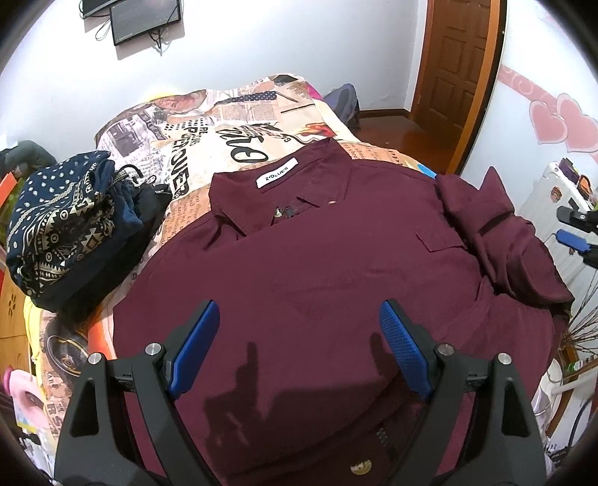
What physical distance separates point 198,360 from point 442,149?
202.2cm

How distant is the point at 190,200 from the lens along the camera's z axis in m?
0.323

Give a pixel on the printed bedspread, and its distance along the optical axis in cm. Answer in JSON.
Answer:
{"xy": [194, 149], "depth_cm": 37.3}

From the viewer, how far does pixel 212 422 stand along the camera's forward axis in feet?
0.400

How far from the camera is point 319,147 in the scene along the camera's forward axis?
0.989ft

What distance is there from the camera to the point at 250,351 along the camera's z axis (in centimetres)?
16.3

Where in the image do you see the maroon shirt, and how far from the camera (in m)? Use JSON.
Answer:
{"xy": [317, 269], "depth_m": 0.197}

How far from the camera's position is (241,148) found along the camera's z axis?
0.353 m

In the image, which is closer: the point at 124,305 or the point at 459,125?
the point at 124,305

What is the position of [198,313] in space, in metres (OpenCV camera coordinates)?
(-0.047, 0.033, 0.095)

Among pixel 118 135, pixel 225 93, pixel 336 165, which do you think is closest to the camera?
pixel 336 165

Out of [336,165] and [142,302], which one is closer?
[142,302]

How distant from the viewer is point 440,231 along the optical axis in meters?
0.211

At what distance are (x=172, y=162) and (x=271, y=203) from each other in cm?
26.9

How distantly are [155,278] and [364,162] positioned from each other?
0.318 m

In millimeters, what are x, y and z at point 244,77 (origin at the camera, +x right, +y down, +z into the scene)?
(-351, -1032, 1149)

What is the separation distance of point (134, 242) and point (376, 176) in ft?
1.168

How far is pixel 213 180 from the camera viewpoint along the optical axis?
0.872 feet

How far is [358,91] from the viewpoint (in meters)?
1.553
